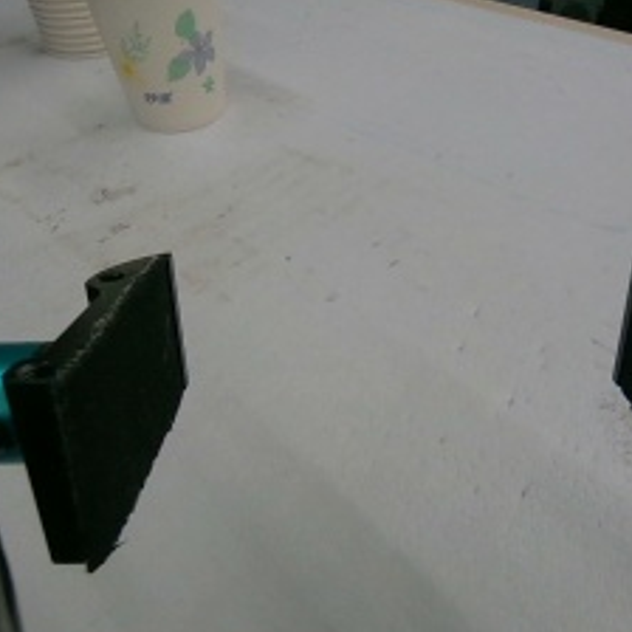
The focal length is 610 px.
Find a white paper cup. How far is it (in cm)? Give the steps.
Position in the image: (156, 21)
Opposite edges: (111, 59), (221, 59)
Apparent size = 221 - 111 = 110 px
Physical size ≈ 5.6 cm
Depth = focal length × physical size / apparent size = 610 × 5.6 / 110 = 31.1 cm
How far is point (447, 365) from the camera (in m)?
0.212
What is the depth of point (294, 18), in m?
0.458
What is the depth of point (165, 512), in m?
0.177
